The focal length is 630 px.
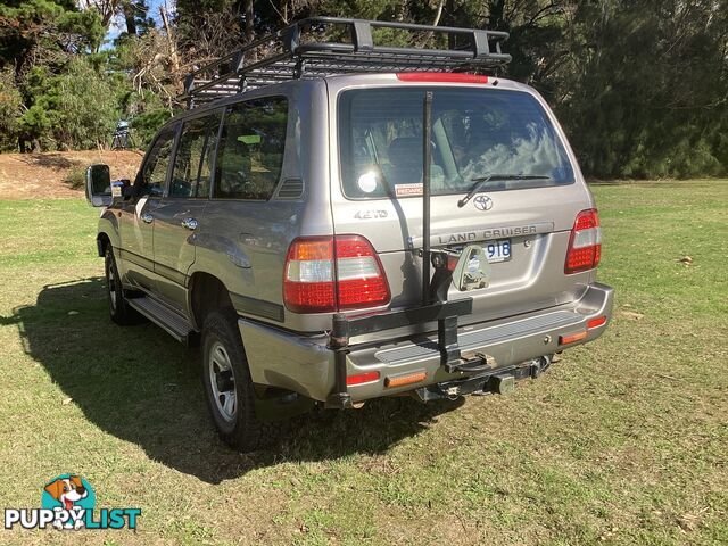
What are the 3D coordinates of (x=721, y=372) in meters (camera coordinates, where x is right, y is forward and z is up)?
(2.58, 4.53, -0.72)

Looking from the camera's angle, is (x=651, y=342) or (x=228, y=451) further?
(x=651, y=342)

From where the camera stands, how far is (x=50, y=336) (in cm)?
591

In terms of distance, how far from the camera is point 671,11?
2600cm

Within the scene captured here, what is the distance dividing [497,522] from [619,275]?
545 centimetres

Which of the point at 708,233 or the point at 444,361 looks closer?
the point at 444,361

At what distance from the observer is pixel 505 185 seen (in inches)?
132

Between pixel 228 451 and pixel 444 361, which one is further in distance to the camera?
pixel 228 451

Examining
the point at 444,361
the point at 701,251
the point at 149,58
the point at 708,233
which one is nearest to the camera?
the point at 444,361

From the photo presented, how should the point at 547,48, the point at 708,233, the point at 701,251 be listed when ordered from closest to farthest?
the point at 701,251 → the point at 708,233 → the point at 547,48

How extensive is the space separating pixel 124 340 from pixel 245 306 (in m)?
3.04

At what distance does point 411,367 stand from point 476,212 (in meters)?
0.87

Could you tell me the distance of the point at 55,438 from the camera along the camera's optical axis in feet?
12.7

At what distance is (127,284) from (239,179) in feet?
8.72

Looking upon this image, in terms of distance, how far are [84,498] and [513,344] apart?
234 cm

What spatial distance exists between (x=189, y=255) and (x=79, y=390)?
5.08 feet

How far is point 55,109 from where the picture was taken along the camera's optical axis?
22.7m

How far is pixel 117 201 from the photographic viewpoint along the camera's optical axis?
567 cm

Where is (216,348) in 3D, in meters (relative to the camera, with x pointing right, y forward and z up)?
(-0.87, 3.71, -0.45)

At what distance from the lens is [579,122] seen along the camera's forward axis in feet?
90.3

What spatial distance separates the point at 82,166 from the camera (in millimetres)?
22281

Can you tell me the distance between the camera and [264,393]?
328cm

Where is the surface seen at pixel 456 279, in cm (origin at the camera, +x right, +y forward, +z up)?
(44, 300, -3)
